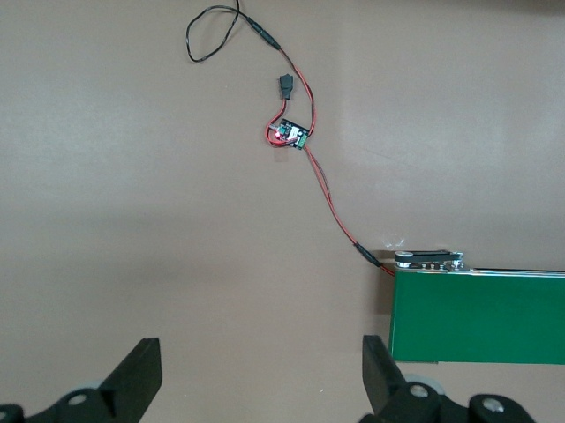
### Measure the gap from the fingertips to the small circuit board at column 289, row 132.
The gap is 0.444 m.

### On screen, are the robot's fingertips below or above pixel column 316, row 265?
In the 2D image, the robot's fingertips are below pixel column 316, row 265.

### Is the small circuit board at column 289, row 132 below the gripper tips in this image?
No.

